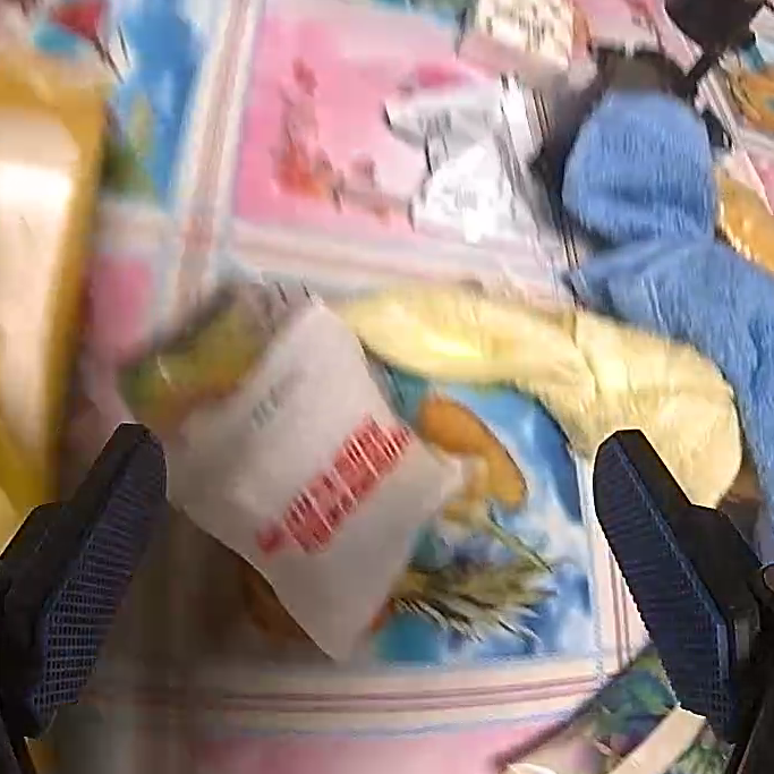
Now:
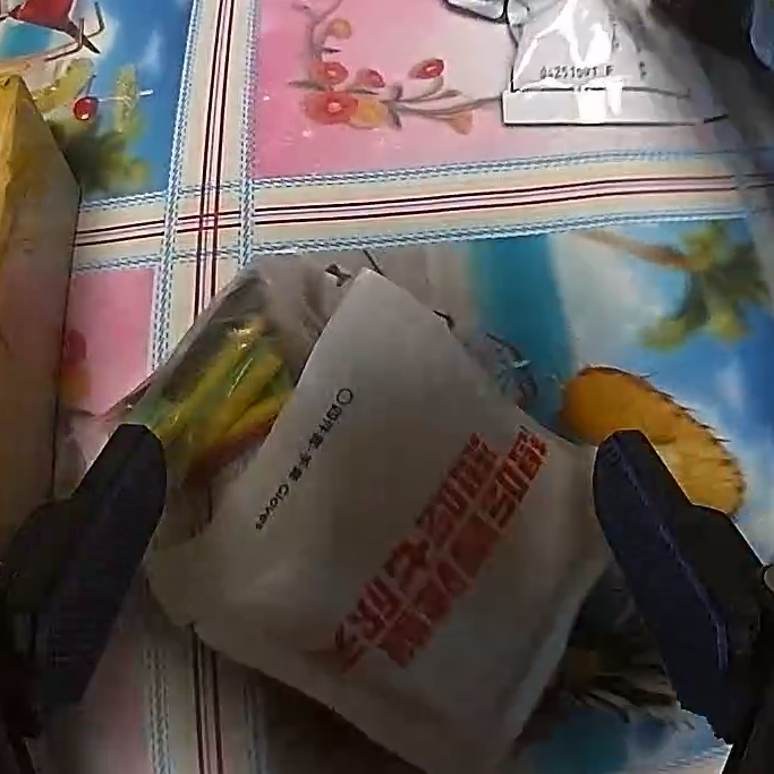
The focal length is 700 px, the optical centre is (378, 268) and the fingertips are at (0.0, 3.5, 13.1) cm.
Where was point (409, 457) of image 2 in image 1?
[329, 423]
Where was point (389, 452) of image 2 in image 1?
[315, 418]
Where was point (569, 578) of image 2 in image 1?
[415, 520]
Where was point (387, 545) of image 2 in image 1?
[311, 474]
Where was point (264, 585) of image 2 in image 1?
[231, 486]
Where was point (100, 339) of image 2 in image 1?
[106, 300]
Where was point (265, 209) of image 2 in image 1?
[240, 239]
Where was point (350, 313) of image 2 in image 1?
[305, 326]
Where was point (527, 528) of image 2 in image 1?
[392, 484]
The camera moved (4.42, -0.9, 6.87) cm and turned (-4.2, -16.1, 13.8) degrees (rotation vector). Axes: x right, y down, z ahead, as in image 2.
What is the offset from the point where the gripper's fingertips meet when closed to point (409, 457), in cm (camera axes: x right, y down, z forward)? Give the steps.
Same point in image 1: (329, 423)
Lens distortion: small
Corrected for the turn = (329, 423) rotated by (4.2, 16.1, -13.8) degrees = (559, 357)
Disparity in x = 559 − 409 = 150 px
Pixels from centre = 559 − 378 = 181 px
Depth = (focal length × move right − pixels from centre × move ahead) / disparity = (700 × 4.42 − 181 × 6.87) / 150 = (3094 − 1243.47) / 150 = 1850.53 / 150 = 12.3 cm
Right of the camera = (x − centre x) × depth / focal length = (409 − 378) × 12.3 / 700 = 0.5 cm
Down from the camera = (y − centre y) × depth / focal length = (457 − 268) × 12.3 / 700 = 3.3 cm
Offset = (right, down, depth) − fingertips = (0.5, 3.3, 12.3) − (0.0, 3.5, 13.1) = (0.5, -0.2, -0.8) cm
Would the fingertips close on that exact spot? yes
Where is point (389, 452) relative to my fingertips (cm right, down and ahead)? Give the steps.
Same point in image 1: (315, 418)
Lens distortion: small
Corrected for the turn = (315, 418) rotated by (4.2, 16.1, -13.8) degrees = (543, 355)
Disparity in x = 543 − 389 = 154 px
Pixels from centre = 543 − 378 = 165 px
Depth = (focal length × move right − pixels from centre × move ahead) / disparity = (700 × 4.42 − 165 × 6.87) / 154 = (3094 − 1133.55) / 154 = 1960.45 / 154 = 12.7 cm
Right of the camera = (x − centre x) × depth / focal length = (389 − 378) × 12.7 / 700 = 0.2 cm
Down from the camera = (y − centre y) × depth / focal length = (452 − 268) × 12.7 / 700 = 3.3 cm
Offset = (right, down, depth) − fingertips = (0.2, 3.3, 12.7) − (0.0, 3.5, 13.1) = (0.2, -0.2, -0.4) cm
Would the fingertips close on that exact spot? yes
